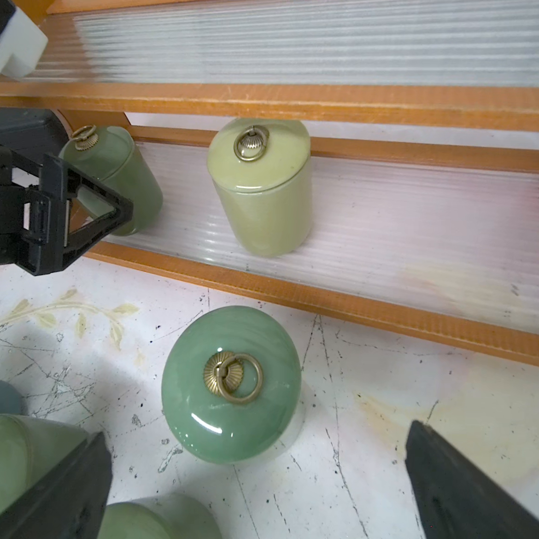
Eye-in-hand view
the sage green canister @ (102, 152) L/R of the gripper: left
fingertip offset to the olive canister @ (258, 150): right 0.0 inches, up 2.4 inches, forward 6.5 inches
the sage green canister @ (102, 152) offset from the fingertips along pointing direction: 8.7 inches
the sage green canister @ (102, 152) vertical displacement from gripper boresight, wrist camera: up 2.1 inches
